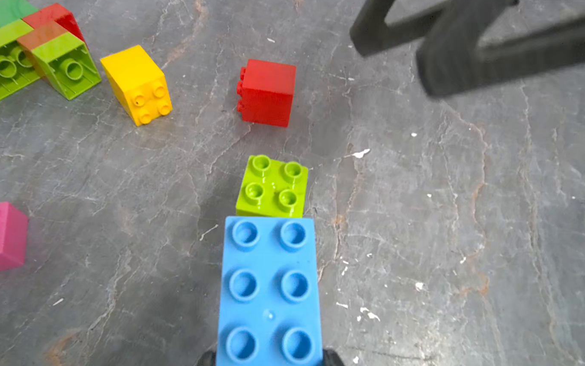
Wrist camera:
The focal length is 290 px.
Prompt: Find how much deeper the surface at (43, 41) is than the lime brick at (272, 185) in this image.
1: 154 mm 2: 68 mm 3: 102 mm
Response: 2

Prompt: Say whether the long blue brick at (267, 332) is located less than 200 mm from the camera that shot this.
1: Yes 2: No
Response: 1

Prompt: Which sits further from the lens, the surface at (242, 243) or the surface at (395, 105)?
1: the surface at (242, 243) 2: the surface at (395, 105)
Response: 2

